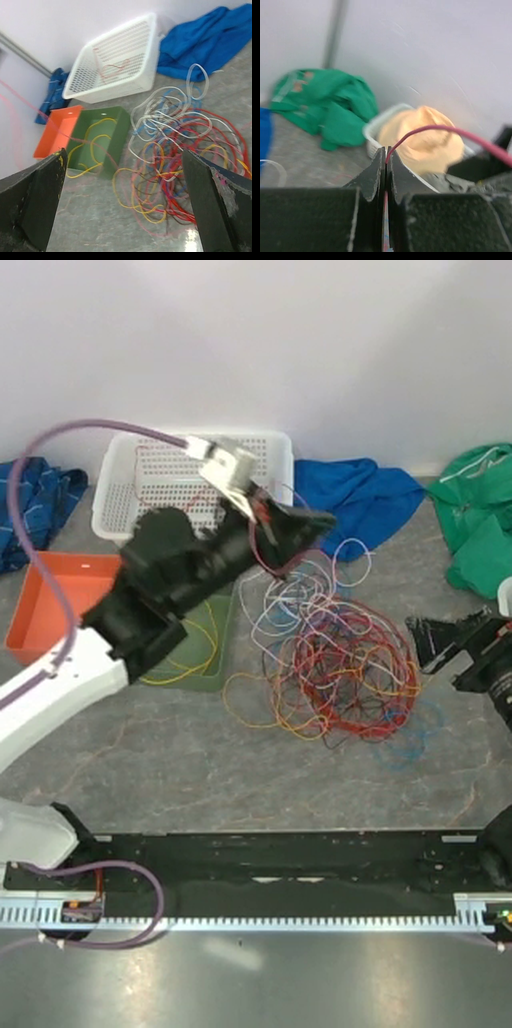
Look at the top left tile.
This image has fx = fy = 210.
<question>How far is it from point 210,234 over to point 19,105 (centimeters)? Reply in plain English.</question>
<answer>Straight line: 94.9 cm.</answer>
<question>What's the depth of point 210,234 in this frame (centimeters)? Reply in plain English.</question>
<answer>Somewhere near 10.1 cm.</answer>
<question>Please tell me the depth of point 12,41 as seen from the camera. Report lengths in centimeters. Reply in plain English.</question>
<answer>That's 87.1 cm.</answer>
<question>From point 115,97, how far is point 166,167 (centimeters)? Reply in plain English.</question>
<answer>Best guess: 32.8 cm.</answer>
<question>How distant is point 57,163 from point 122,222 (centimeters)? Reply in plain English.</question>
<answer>That's roughly 40.3 cm.</answer>
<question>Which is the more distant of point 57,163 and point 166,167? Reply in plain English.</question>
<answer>It would be point 166,167.</answer>
